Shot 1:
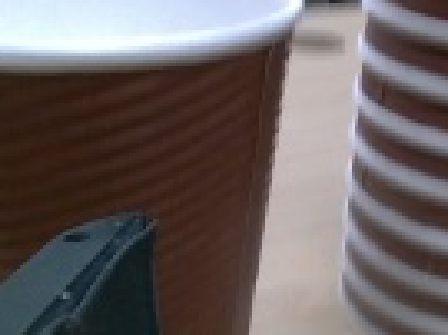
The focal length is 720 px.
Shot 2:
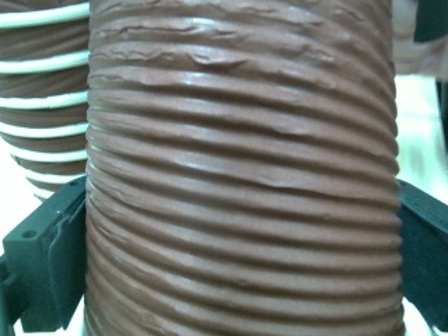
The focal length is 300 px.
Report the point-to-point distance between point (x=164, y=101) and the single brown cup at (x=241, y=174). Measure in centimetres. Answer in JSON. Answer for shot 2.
{"result_cm": 1.9}

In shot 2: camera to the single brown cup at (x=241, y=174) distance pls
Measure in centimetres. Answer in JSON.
{"result_cm": 5.2}

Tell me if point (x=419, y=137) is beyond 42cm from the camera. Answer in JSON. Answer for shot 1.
{"result": false}

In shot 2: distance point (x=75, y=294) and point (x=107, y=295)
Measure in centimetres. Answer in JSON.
{"result_cm": 1.5}

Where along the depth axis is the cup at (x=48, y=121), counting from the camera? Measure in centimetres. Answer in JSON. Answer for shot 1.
{"result_cm": 12.3}

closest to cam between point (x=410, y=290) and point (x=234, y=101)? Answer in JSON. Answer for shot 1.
{"result": "point (x=234, y=101)"}

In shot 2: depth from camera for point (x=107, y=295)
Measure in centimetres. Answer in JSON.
{"result_cm": 6.1}

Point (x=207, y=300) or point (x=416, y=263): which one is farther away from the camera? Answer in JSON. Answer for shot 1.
{"result": "point (x=416, y=263)"}

